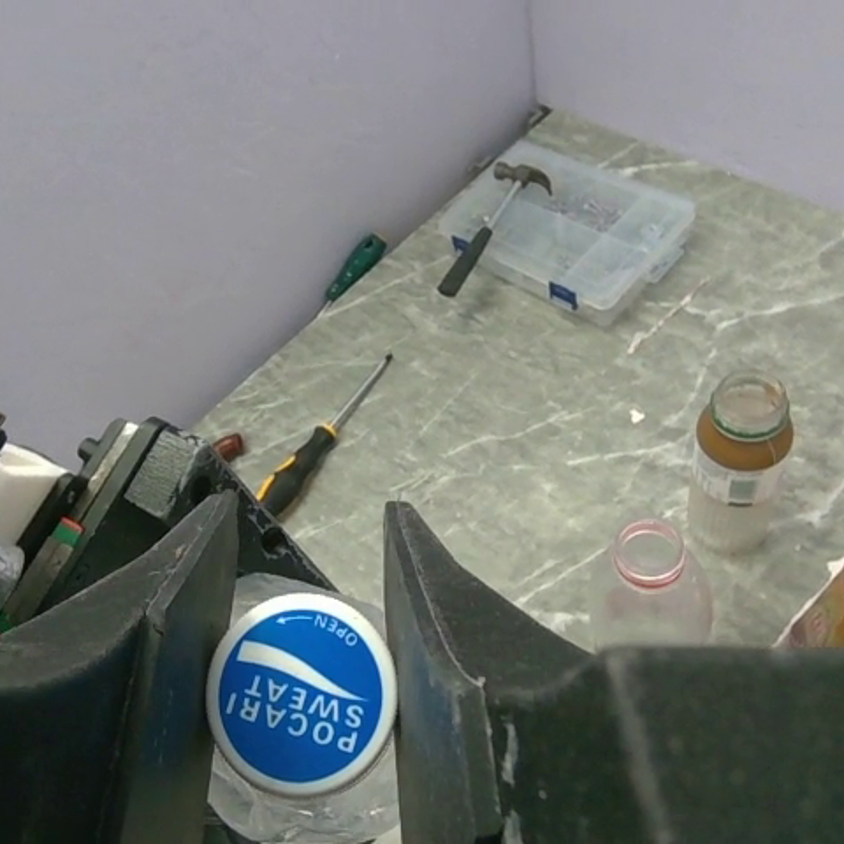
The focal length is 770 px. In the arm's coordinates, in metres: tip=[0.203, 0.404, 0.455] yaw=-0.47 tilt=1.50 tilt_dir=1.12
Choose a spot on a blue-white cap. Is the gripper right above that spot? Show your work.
Blue-white cap: pixel (301, 695)
Going straight down, the gripper lands at: (570, 830)
Gap right in the picture ≈ 0.007 m (as if seen from straight overhead; perspective puts the point's pixel left of the landing spot)
Gap up in the picture ≈ -0.040 m (as if seen from straight overhead; perspective puts the point's pixel above the landing spot)
Picture right, in the arm's axes = (cos(yaw), sin(yaw)) = (cos(-0.47), sin(-0.47)) = (0.892, -0.453)
Picture up, in the arm's axes = (-sin(yaw), cos(yaw)) = (0.453, 0.892)
Move = gap right × picture right + gap up × picture up = 0.007 × (0.892, -0.453) + (-0.040) × (0.453, 0.892) = (-0.012, -0.039) m
New position = tip + move = (0.203, 0.404) + (-0.012, -0.039) = (0.191, 0.365) m
Length of the move = √((-0.012)² + (-0.039)²) = 0.041 m
Lined up (within 0.02 m)? 0.041 ≥ 0.02, so no
